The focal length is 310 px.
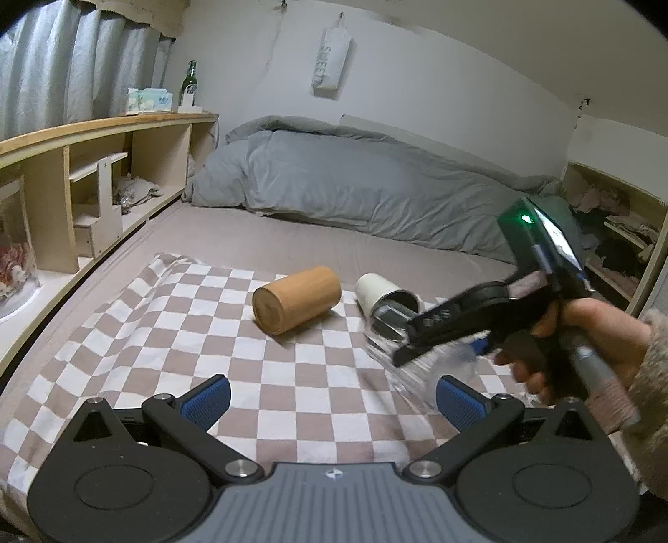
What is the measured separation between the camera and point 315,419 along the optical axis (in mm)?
323

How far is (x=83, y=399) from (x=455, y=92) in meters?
1.732

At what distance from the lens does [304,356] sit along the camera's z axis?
1.321 ft

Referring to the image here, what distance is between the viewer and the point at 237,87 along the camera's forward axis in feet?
3.635

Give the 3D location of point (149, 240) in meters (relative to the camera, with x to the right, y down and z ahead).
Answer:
(-0.464, -0.160, 0.674)

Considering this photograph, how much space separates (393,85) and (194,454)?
1.560 meters

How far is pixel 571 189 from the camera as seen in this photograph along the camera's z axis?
4.708 feet

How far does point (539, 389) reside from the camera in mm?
206

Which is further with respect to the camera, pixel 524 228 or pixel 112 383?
pixel 112 383

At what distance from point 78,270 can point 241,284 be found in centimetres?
34.9

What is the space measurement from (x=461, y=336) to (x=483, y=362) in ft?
0.955

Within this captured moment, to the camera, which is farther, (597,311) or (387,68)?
(387,68)

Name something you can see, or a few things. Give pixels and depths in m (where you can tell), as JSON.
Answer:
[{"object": "cream metal cup", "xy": [385, 302]}, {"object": "grey duvet", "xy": [375, 188], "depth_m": 1.094}, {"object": "wooden cup", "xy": [296, 304], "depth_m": 0.408}, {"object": "blurred clear cup", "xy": [413, 371]}]

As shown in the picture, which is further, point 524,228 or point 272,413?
point 272,413

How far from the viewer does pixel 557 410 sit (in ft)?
0.247

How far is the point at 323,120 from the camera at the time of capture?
1.247m

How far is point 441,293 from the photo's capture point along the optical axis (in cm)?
83.1

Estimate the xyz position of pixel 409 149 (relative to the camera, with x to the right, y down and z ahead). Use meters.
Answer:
(0.345, -0.708, 1.267)
